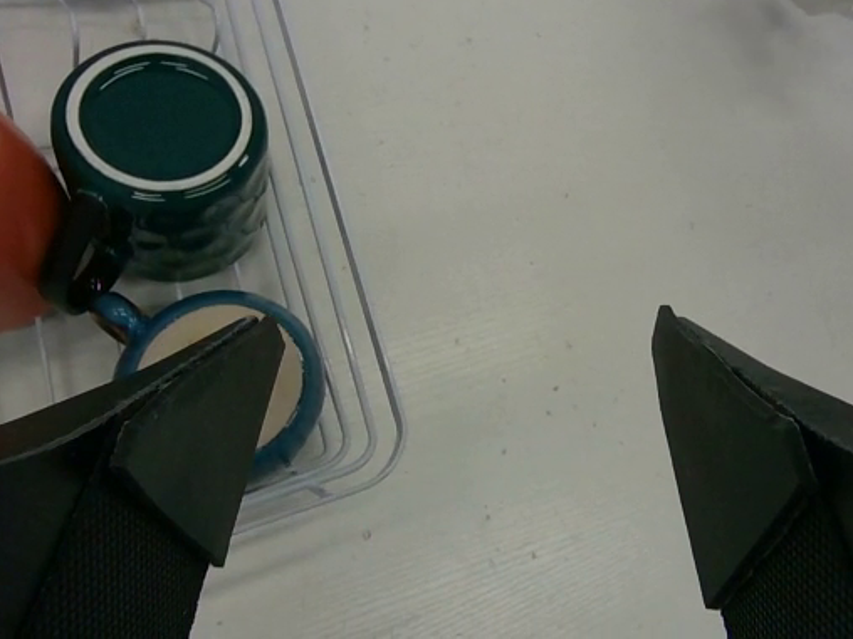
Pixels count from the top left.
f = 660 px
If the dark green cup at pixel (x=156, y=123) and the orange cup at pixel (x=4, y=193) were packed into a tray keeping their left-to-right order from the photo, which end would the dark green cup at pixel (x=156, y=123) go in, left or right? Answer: Right.
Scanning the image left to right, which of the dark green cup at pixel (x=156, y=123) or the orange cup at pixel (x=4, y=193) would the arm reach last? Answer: The dark green cup.
